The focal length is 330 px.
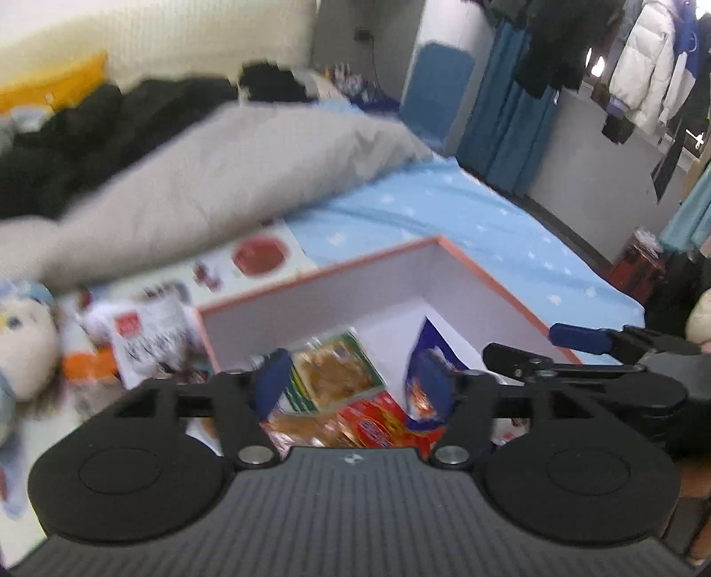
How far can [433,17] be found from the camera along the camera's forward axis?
4.596 feet

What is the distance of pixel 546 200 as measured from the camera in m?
2.079

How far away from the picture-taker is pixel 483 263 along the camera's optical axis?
613 mm

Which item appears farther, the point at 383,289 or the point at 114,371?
the point at 383,289

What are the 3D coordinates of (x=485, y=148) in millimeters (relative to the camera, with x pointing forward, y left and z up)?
(2207, -969, 960)

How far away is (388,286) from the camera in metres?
0.460

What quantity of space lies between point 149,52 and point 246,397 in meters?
1.829

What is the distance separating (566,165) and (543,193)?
292mm

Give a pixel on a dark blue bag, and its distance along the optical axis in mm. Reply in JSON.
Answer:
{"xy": [424, 339], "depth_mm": 345}

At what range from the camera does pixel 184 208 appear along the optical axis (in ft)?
1.594

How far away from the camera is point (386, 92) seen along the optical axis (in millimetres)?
1818

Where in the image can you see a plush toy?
[22, 342]

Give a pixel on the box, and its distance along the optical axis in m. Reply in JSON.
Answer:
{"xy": [495, 287], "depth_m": 0.400}

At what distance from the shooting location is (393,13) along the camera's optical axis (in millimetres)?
1493

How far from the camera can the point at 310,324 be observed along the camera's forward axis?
414mm

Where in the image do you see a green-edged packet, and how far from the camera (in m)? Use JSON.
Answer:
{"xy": [333, 369], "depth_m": 0.392}

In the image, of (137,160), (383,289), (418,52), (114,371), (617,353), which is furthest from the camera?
(418,52)

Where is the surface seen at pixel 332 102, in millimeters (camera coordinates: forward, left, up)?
(1324, 100, 774)

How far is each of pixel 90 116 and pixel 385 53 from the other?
5.712 feet

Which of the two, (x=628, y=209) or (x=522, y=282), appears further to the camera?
(x=628, y=209)

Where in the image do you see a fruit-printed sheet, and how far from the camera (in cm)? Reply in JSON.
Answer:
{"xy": [262, 258], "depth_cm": 52.9}

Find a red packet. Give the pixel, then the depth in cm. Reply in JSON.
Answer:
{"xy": [378, 422], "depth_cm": 35.2}

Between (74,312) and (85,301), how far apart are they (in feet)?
0.093
